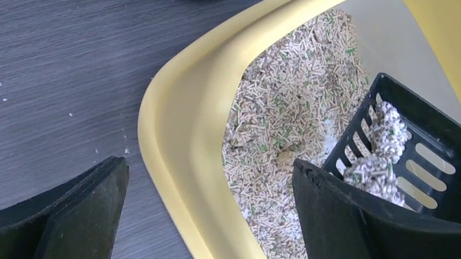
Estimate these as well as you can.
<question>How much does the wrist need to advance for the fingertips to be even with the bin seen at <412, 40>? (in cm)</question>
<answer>approximately 16.6 cm</answer>
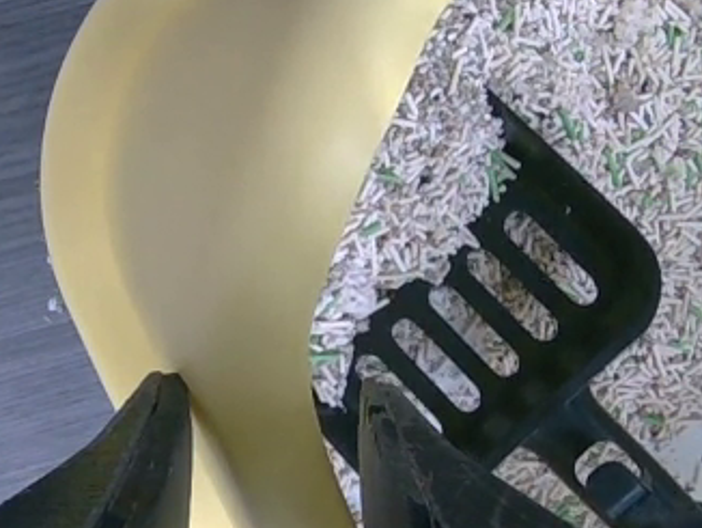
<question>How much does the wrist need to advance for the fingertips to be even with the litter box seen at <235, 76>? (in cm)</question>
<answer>approximately 2.7 cm</answer>
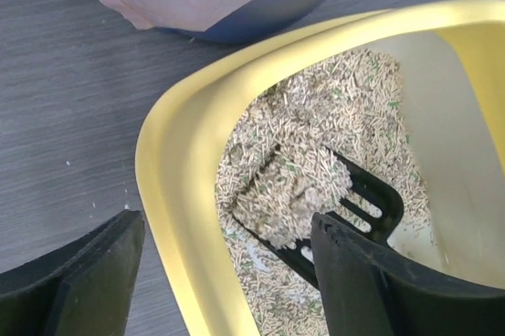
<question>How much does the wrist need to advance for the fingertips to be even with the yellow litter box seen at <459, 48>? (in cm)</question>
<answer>approximately 15.5 cm</answer>
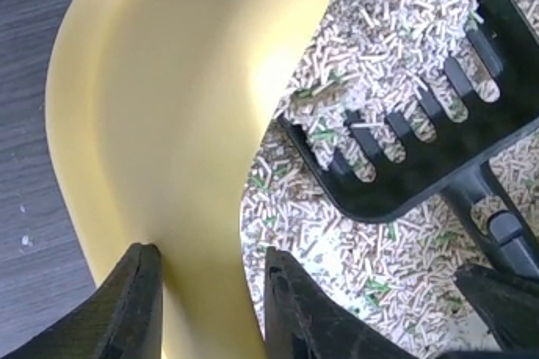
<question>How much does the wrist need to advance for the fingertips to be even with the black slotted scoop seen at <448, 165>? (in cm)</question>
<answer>approximately 8.3 cm</answer>
